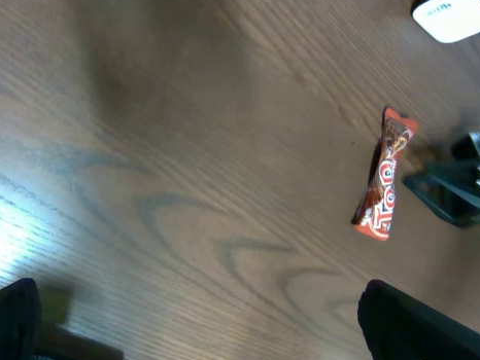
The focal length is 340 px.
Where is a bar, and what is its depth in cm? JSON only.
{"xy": [384, 179], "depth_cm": 46.5}
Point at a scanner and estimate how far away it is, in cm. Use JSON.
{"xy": [459, 13], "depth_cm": 42.7}
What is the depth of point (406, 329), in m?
0.075
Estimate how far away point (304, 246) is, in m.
0.438
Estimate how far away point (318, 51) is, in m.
0.412
